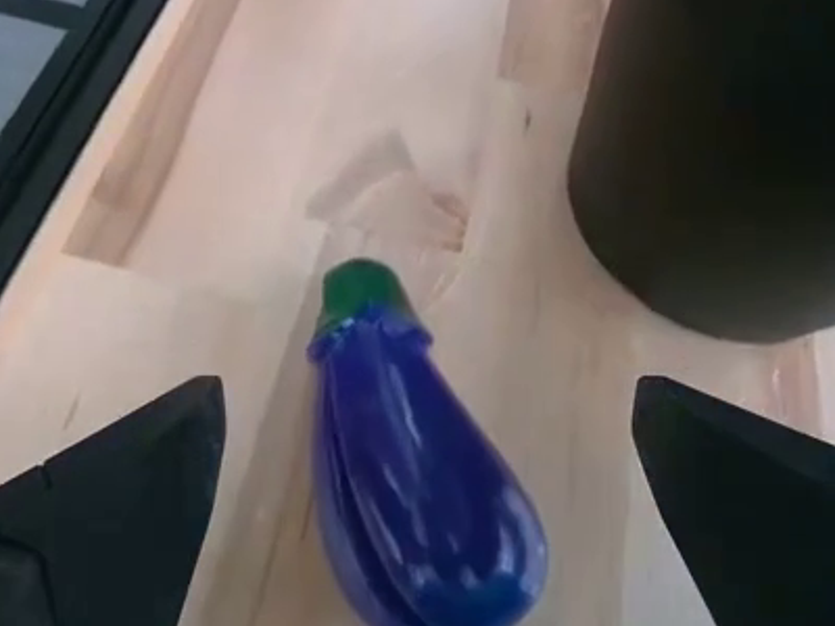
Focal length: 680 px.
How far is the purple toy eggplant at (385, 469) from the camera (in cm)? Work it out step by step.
True size ≈ 3.1 cm
Opposite edges: (318, 510), (471, 417)
Size in pixels = √((471 - 318)² + (510 - 417)²) = 179 px
Depth = focal length · true size / size in pixels = 680 · 3.1 / 179 = 11.8 cm
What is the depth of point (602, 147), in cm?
15.2
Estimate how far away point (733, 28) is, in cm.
9.7
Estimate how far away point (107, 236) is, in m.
0.157
